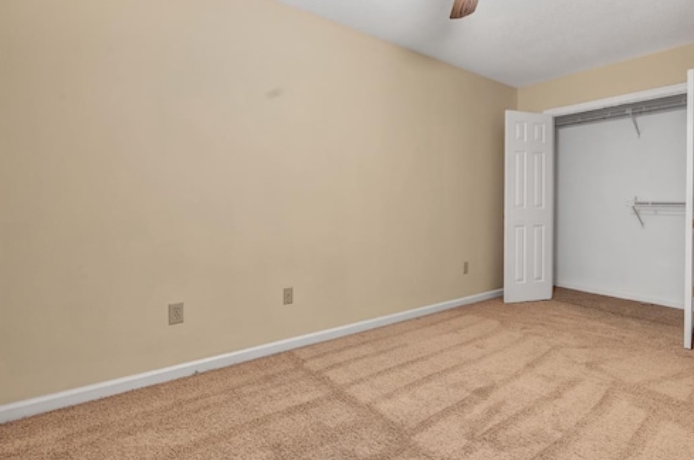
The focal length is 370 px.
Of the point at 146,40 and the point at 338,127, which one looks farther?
the point at 338,127

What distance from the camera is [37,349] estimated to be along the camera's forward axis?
6.13 ft

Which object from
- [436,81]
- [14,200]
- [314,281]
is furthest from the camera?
[436,81]

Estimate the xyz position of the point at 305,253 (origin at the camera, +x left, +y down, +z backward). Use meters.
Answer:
(0.30, 0.16, -2.74)

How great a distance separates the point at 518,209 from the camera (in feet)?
12.8

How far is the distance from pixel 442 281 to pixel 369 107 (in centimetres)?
183

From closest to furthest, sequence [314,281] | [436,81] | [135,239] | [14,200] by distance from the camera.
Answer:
1. [14,200]
2. [135,239]
3. [314,281]
4. [436,81]

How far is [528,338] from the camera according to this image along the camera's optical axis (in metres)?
2.90

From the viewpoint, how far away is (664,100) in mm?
3551

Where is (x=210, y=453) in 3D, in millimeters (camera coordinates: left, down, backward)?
(562, 915, -1612)

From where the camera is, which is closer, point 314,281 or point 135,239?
point 135,239

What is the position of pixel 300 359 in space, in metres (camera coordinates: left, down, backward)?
(0.31, 0.85, -2.54)

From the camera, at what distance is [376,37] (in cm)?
299

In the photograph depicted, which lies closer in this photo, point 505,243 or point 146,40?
point 146,40

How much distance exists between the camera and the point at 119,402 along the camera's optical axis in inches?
78.5

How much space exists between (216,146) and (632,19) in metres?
3.14

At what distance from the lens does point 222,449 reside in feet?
5.38

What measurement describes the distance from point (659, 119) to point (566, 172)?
3.35 ft

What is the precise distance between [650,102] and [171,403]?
4873 millimetres

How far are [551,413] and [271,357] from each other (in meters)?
1.67

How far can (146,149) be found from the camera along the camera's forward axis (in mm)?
2069

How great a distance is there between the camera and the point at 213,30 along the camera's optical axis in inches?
87.5

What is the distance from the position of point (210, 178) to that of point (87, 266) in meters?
0.79
